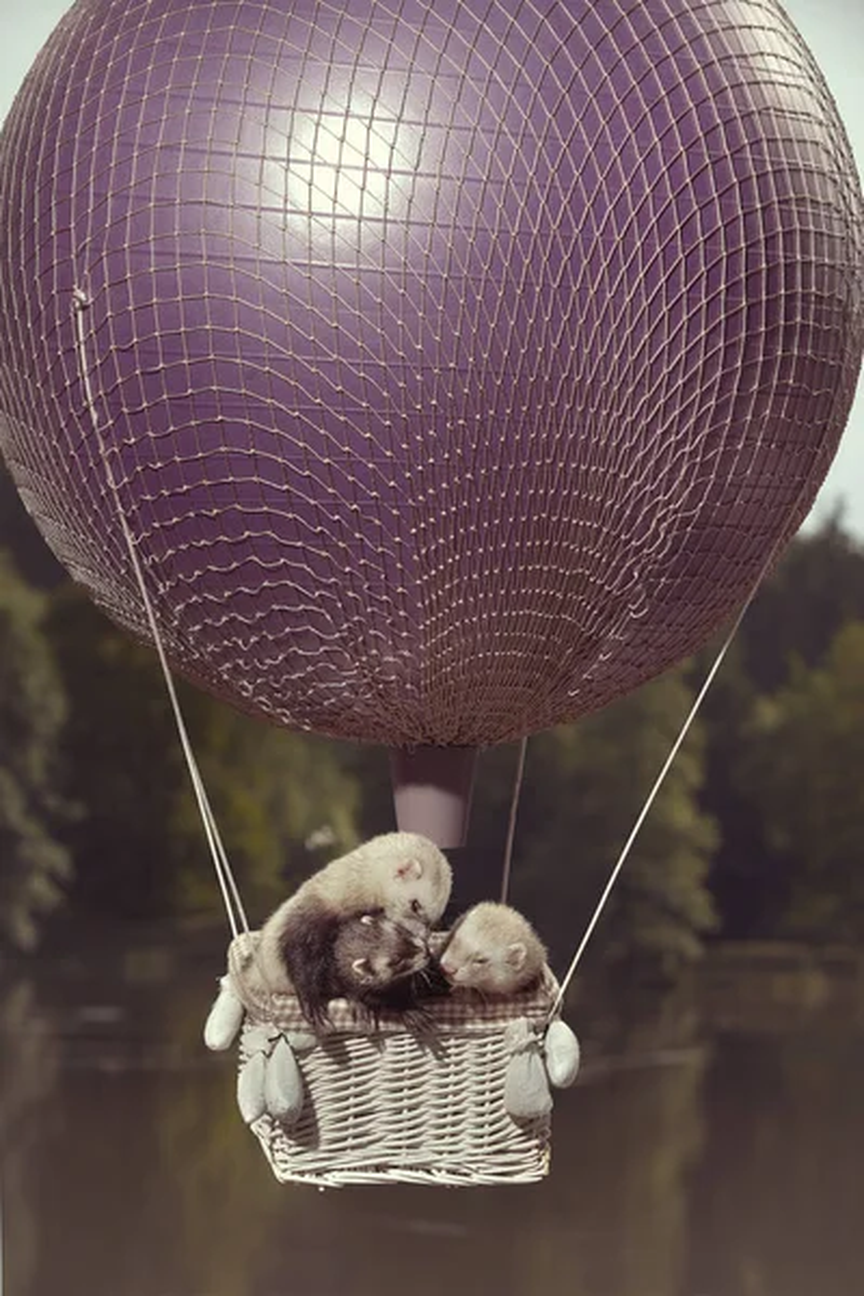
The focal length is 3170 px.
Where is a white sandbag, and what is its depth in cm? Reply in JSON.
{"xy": [284, 1085], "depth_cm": 236.7}
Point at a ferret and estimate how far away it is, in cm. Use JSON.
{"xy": [351, 895], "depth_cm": 237.1}
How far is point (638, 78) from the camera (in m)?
2.307
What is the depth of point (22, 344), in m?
2.401
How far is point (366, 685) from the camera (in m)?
2.436
